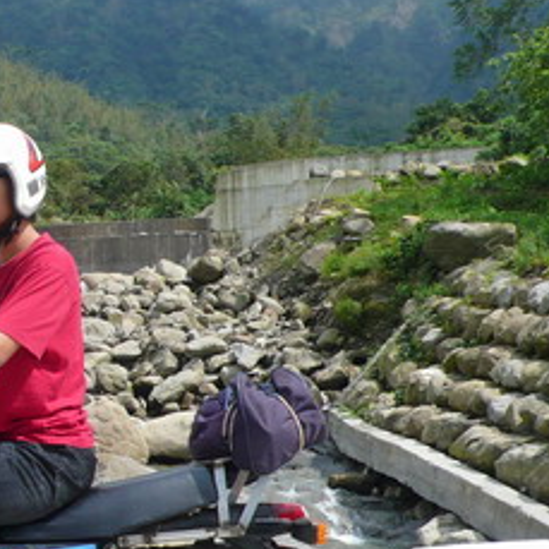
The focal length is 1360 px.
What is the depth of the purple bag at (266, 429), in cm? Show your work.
Edge pixels: (191, 424), (326, 424)
True size ≈ 35.4 cm
Size in pixels = 326 - 191 = 135 px
Distance from the camera = focal length * true size / size in pixels = 1360 * 35.4 / 135 = 356.6 cm
